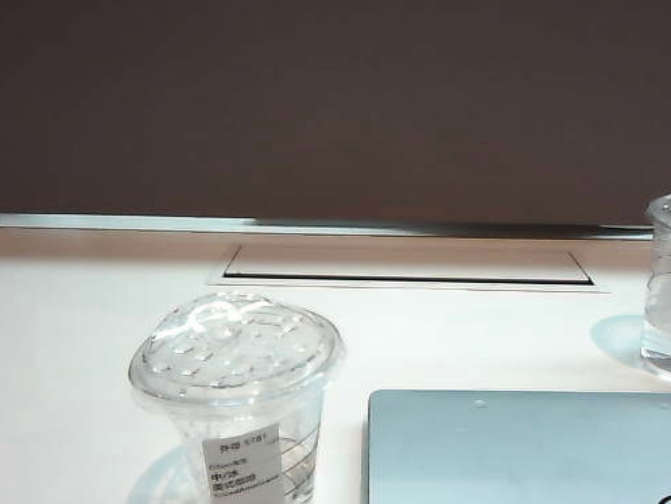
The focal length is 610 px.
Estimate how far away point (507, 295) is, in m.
0.594
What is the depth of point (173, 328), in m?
0.281
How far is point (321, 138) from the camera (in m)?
0.688
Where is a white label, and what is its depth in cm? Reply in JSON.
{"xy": [244, 464], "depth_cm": 26.7}
